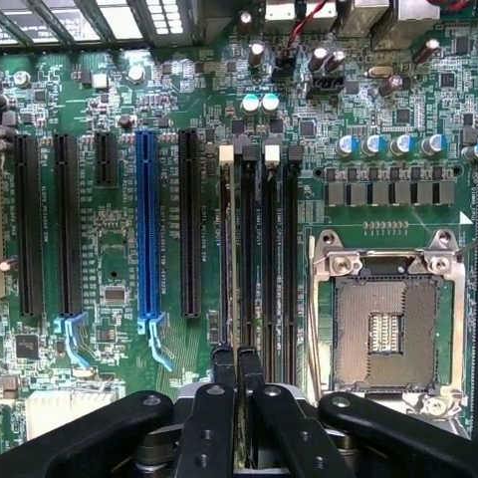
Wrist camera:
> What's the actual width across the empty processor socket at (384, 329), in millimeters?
48 mm.
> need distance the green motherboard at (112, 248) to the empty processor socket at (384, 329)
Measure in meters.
0.141 m.
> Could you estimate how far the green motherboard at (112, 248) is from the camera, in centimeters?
19.8 cm.
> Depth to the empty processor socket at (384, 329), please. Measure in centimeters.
19.1 cm.
